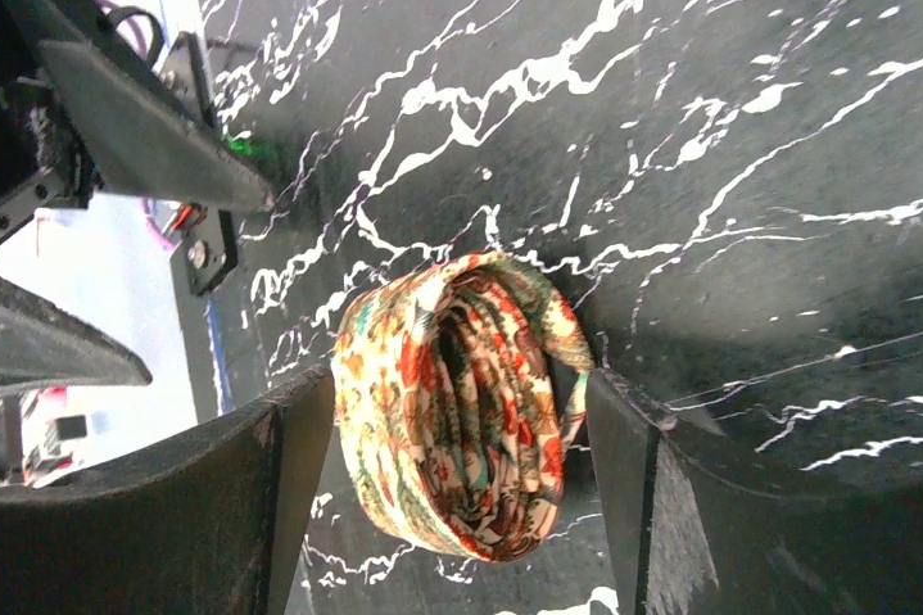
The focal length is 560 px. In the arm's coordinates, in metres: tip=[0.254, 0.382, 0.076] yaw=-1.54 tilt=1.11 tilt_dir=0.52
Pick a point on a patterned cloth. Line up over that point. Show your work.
Patterned cloth: pixel (456, 438)
Spot straight below the gripper: (539, 371)
Offset right in the picture ~ -0.025 m
Offset up in the picture ~ -0.022 m
Picture right, in the arm's axes = (cos(yaw), sin(yaw)) = (cos(-1.54), sin(-1.54)) = (0.031, -1.000)
Picture up, in the arm's axes = (-sin(yaw), cos(yaw)) = (1.000, 0.031)
Move = offset right * picture right + offset up * picture up = -0.025 * (0.031, -1.000) + (-0.022) * (1.000, 0.031) = (-0.023, 0.024) m
New position = tip + move = (0.254, 0.382) + (-0.023, 0.024) = (0.231, 0.406) m
Length of the move = sqrt((-0.023)**2 + 0.024**2) = 0.033 m
Lined up to begin with (within 0.02 m)? 0.033 >= 0.02, so no
